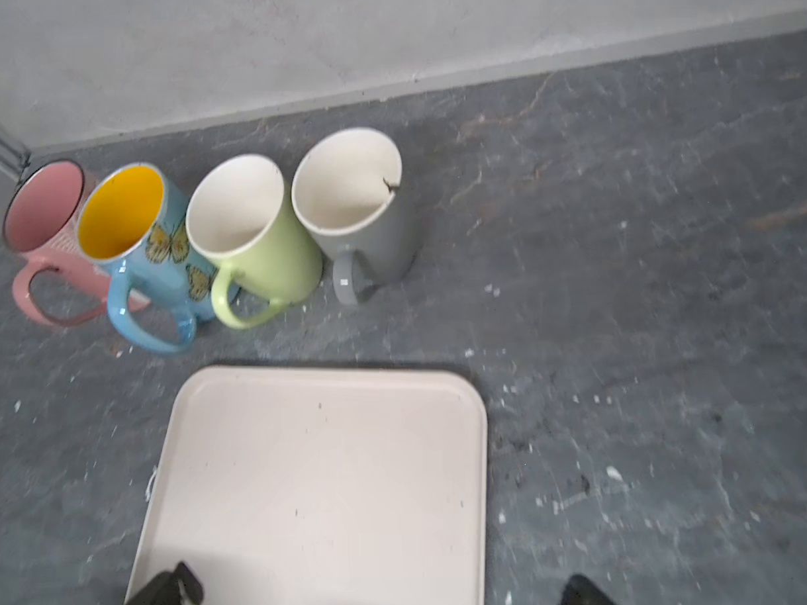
Would cropping away the right half of this picture keep the handle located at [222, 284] in view? Answer in JSON. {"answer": "yes"}
If the grey mug located at [380, 216] and the handle were packed in a box in reverse order from how the photo shows them, which side would the grey mug located at [380, 216] be on, right or left? Answer in JSON. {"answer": "left"}
If the hand sits mid-frame, which side of it, right or left, has less room to spare because of the blue mug located at [129, 218]? Answer in JSON. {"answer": "left"}
